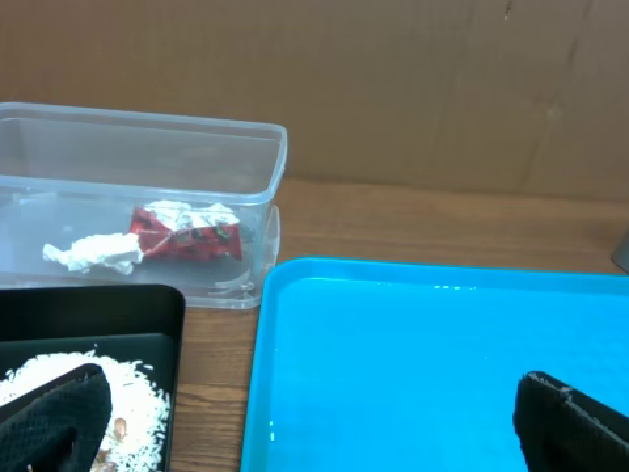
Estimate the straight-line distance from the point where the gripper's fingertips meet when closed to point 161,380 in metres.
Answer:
0.23

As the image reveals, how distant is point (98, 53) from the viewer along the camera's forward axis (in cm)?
53.7

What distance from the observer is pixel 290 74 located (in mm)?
549

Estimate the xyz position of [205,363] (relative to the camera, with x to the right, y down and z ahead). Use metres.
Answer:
(-0.080, 0.093, 0.310)

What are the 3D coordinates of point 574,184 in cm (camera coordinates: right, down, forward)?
(38.7, -7.7, 62.9)

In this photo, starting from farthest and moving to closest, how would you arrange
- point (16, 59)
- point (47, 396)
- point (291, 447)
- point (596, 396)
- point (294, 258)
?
point (16, 59) → point (294, 258) → point (596, 396) → point (291, 447) → point (47, 396)

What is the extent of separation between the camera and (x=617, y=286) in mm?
426

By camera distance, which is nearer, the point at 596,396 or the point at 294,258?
the point at 596,396

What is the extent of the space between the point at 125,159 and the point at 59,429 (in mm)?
457

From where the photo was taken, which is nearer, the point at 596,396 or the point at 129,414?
the point at 129,414

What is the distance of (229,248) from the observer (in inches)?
14.03

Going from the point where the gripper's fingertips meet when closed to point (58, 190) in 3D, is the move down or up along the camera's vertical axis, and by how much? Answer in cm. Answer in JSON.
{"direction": "up", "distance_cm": 6.8}

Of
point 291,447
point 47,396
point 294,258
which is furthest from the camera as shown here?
point 294,258

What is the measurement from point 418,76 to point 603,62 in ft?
0.78

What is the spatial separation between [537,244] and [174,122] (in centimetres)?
44.5

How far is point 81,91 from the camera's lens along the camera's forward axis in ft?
1.84

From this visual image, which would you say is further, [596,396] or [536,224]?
[536,224]

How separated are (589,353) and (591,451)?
13.46 inches

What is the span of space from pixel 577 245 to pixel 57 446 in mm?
577

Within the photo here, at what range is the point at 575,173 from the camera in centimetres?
62.1

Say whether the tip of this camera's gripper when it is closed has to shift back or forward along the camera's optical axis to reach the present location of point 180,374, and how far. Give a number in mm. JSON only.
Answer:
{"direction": "forward", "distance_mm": 205}

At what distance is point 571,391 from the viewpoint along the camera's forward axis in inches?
3.16

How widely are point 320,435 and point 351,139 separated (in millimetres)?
420

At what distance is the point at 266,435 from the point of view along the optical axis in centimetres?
26.1

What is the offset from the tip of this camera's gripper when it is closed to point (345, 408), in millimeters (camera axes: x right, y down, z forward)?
(22, 82, 192)

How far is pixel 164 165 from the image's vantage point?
486mm

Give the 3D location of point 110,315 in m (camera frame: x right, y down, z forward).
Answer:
(-0.153, 0.059, 0.318)
